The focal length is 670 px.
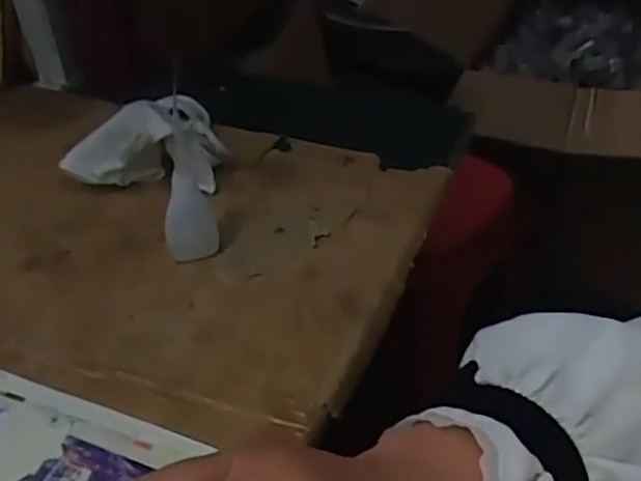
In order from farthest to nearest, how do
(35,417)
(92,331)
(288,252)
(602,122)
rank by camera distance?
(602,122) → (288,252) → (92,331) → (35,417)

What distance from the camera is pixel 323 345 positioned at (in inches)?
15.50

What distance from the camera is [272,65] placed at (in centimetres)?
117.1

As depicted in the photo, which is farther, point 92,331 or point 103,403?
point 92,331

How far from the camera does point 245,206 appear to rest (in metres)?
0.511

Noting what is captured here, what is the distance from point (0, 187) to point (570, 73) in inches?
46.96

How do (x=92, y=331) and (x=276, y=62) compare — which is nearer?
(x=92, y=331)

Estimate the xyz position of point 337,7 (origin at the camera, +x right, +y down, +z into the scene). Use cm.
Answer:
(3.1, -42.6, 122.1)

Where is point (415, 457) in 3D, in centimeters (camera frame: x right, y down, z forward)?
(3.7, 8.4, 25.7)

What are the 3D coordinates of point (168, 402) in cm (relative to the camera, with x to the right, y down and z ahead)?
(-8.2, 8.8, 36.2)

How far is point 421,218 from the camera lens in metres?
0.485

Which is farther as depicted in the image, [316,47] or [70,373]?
[316,47]

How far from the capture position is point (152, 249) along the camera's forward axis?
469mm

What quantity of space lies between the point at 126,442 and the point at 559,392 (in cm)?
21.5

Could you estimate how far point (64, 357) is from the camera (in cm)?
39.4

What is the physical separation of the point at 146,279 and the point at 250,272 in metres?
0.068

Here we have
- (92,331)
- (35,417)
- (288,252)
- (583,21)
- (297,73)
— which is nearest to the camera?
(35,417)

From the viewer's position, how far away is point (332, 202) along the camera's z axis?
510 mm

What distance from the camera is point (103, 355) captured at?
392mm

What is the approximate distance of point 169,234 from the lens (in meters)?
0.455

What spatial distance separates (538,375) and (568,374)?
0.012 m

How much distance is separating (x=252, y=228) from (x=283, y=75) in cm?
76.2

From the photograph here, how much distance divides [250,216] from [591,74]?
1128mm
